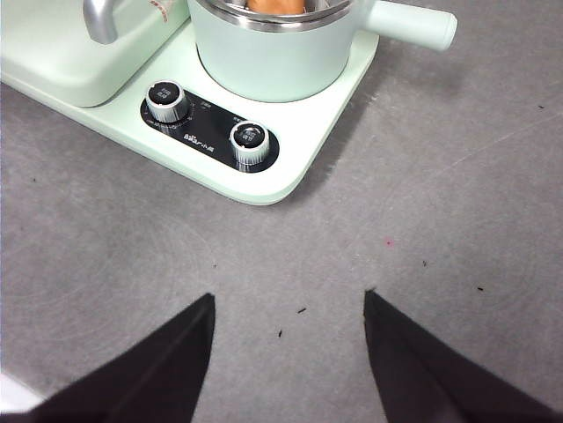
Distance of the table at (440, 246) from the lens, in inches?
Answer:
It's 15.0 in away.
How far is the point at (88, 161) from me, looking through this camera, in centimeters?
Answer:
I'd estimate 39.8 cm.
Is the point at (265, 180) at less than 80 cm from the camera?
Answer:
yes
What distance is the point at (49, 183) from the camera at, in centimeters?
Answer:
About 38.6 cm.
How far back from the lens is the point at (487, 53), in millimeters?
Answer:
Roughly 494 mm from the viewpoint.
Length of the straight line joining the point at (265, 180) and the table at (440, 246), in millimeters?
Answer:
Around 180 mm, point to point.
